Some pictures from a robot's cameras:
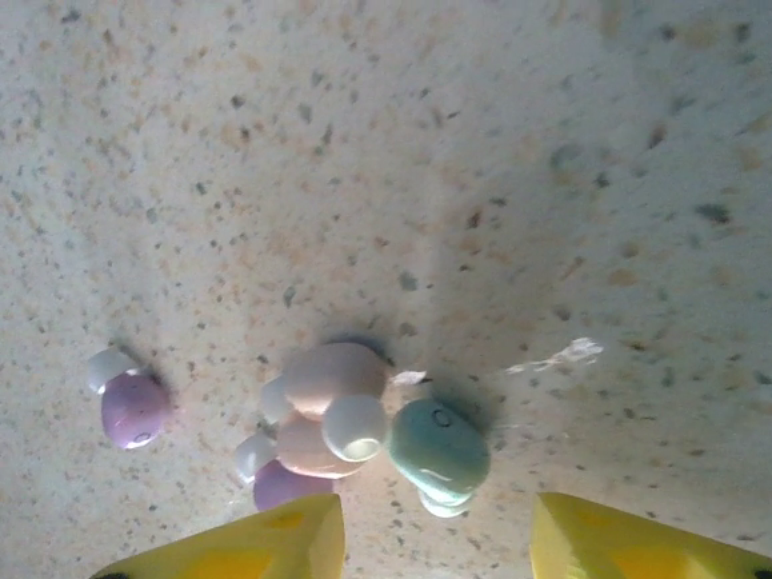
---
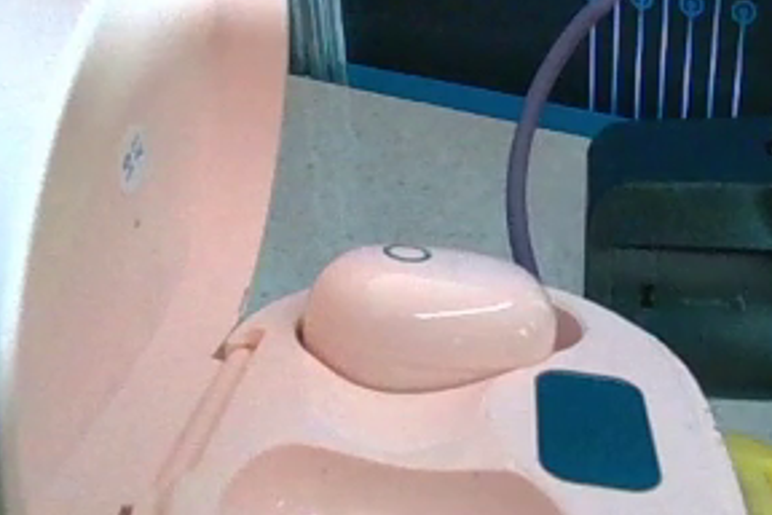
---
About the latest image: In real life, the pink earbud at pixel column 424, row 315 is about 0.9 inches long.
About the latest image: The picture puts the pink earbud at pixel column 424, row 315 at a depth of 3.4 inches.
